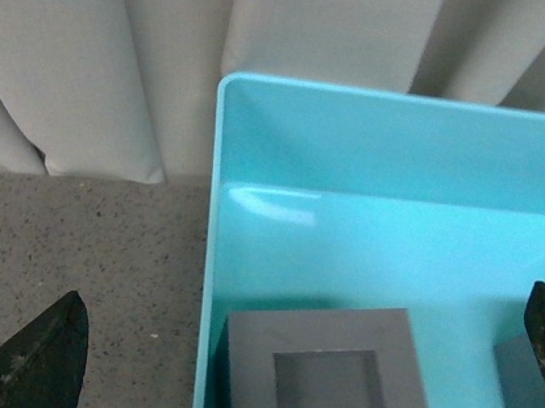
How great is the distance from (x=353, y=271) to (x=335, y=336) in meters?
0.114

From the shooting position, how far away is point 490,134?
1.094 feet

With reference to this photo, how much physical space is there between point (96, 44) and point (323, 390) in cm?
20.1

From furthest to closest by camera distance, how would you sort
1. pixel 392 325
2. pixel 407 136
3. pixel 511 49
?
pixel 407 136, pixel 511 49, pixel 392 325

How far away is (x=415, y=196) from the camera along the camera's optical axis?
0.393 m

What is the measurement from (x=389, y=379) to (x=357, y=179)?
162mm

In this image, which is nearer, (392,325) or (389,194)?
(392,325)

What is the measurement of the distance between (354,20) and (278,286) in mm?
171

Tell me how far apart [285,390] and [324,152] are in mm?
161

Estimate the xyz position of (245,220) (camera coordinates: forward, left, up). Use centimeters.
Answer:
(36.2, 1.9, -1.1)

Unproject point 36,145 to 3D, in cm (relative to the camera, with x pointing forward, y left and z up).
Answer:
(32.1, 14.7, 3.7)

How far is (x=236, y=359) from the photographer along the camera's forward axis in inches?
9.31

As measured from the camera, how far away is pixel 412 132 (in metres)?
0.330

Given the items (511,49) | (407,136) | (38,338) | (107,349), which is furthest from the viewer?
(407,136)

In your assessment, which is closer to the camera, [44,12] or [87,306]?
[44,12]

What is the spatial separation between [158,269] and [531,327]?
0.879 ft

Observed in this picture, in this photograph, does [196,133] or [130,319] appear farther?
[196,133]

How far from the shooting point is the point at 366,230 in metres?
0.379

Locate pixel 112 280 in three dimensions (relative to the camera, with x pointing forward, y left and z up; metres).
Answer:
(0.328, 0.101, -0.049)

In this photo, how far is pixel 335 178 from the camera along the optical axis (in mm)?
372

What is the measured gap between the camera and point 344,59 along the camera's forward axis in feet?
0.935

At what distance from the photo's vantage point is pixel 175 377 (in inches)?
12.04

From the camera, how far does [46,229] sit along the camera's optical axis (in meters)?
0.337
